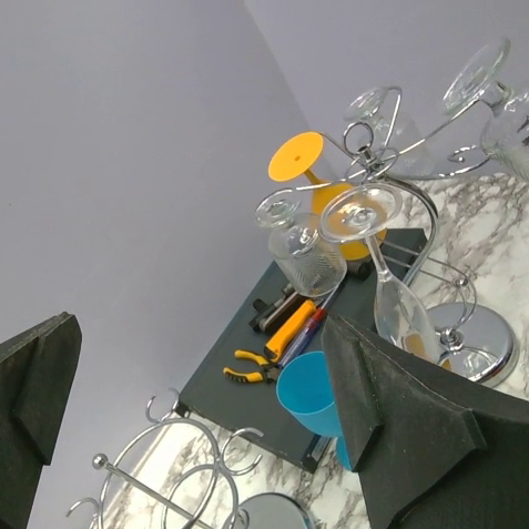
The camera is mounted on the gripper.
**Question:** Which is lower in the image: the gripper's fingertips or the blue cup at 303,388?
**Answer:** the blue cup at 303,388

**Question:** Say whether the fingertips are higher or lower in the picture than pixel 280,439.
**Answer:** higher

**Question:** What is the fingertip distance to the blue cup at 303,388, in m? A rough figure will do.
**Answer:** 0.42

